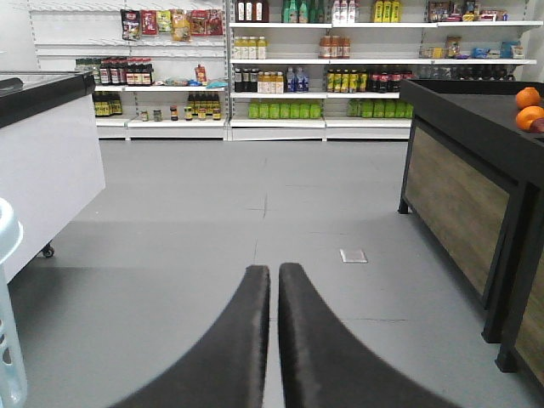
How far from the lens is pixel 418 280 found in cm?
182.0

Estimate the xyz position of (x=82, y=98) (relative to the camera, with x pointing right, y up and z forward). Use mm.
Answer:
(-749, 369, 1696)

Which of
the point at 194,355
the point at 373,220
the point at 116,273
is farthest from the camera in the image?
the point at 373,220

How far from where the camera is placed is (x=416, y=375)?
133.0cm

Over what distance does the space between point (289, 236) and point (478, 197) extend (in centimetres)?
95.7

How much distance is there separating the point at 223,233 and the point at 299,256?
17.79 inches

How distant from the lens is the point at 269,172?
313.9 cm

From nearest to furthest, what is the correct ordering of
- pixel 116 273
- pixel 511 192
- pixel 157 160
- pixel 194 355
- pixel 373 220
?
pixel 194 355
pixel 511 192
pixel 116 273
pixel 373 220
pixel 157 160

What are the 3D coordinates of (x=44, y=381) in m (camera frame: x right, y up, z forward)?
(-0.702, -0.595, 1.321)

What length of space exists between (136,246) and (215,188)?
84.8 centimetres

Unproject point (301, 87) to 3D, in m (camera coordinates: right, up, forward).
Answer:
(0.286, 0.961, 3.918)

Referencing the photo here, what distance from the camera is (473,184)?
1544mm

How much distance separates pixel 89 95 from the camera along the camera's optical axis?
1753mm

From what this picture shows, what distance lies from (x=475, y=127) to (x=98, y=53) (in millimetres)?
3721

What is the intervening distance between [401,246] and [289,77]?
2271mm

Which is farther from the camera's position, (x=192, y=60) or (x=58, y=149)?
(x=192, y=60)

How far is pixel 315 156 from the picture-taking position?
3499 millimetres

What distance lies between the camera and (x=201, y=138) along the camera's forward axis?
4027 mm

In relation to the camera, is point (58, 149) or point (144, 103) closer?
point (58, 149)

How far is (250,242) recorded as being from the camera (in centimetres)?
213.0

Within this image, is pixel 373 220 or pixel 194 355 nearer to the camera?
pixel 194 355

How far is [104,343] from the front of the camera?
1467mm

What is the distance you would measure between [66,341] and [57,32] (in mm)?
3505
